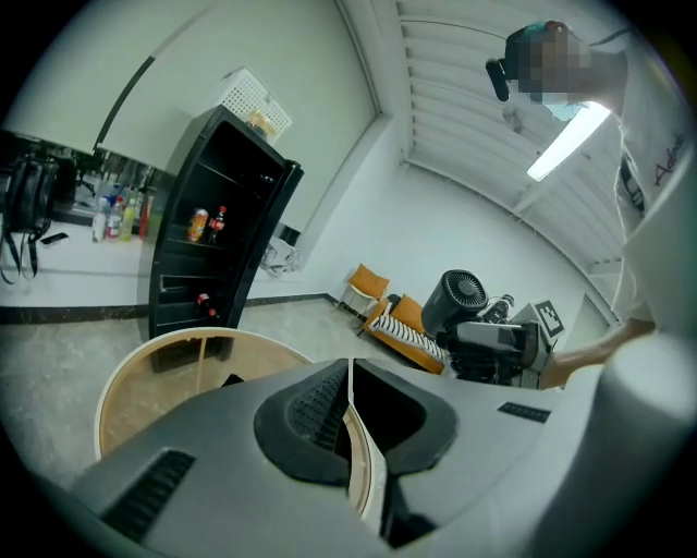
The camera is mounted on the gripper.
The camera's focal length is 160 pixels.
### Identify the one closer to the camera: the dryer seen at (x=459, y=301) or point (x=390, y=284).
the dryer seen at (x=459, y=301)

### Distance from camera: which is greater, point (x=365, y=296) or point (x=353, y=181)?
point (x=365, y=296)

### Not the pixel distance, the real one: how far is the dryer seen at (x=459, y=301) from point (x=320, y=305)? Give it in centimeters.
219 centimetres

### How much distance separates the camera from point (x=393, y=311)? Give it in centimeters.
224 centimetres

